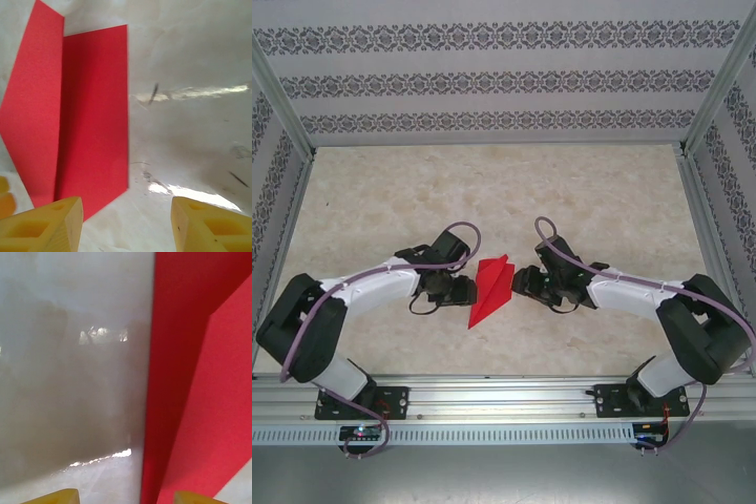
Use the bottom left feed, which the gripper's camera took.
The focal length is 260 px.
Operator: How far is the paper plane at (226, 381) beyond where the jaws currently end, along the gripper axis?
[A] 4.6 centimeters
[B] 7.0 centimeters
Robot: A
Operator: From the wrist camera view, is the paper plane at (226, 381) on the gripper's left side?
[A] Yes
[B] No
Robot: B
